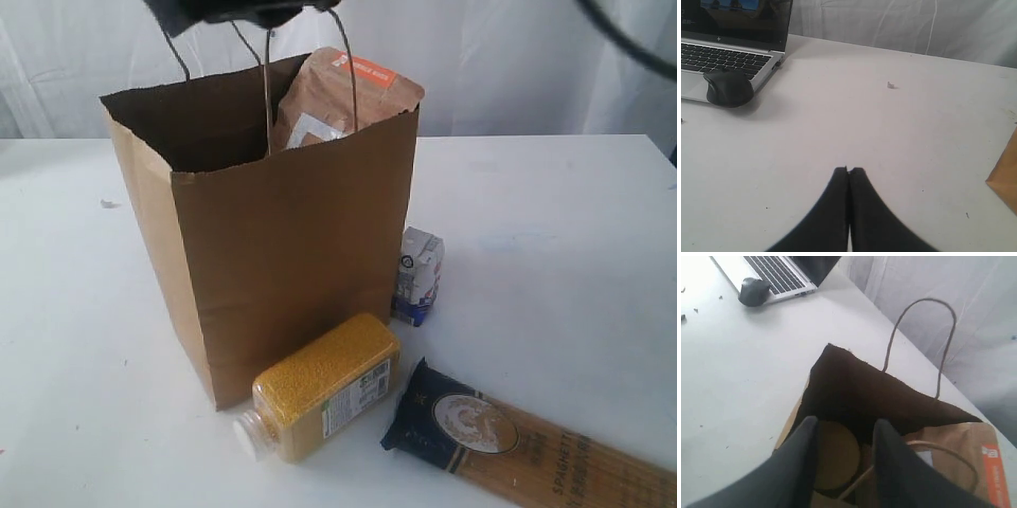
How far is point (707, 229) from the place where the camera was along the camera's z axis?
10.83 inches

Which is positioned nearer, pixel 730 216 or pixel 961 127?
pixel 730 216

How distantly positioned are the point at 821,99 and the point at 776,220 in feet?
0.78

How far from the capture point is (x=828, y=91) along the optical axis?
497mm

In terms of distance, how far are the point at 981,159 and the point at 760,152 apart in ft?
1.02

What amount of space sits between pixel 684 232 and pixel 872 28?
0.65 metres

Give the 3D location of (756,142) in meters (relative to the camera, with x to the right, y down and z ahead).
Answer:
(-0.130, 0.022, 0.378)

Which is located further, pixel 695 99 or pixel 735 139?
pixel 695 99

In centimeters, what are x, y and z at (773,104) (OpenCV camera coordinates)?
(-12.6, -3.6, 44.9)

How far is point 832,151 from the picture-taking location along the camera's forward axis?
0.38 m

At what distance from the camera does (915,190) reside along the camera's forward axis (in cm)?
34.1

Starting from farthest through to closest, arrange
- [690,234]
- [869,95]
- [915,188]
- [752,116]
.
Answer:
[869,95] > [752,116] > [915,188] > [690,234]

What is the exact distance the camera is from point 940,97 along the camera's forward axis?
51.7 cm

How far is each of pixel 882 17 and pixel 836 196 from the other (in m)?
0.71

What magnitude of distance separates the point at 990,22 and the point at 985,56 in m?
0.09

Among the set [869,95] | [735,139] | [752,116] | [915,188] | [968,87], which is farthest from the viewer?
[968,87]

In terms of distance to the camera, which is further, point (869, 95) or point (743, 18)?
point (743, 18)

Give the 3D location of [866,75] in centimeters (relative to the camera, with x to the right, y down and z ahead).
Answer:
(3.6, -10.5, 55.5)

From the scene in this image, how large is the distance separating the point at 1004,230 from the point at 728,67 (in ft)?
1.62

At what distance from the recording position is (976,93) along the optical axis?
0.54 metres

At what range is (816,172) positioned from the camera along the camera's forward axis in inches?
13.62

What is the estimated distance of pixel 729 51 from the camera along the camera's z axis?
543 mm

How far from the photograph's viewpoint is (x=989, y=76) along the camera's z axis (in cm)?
60.5
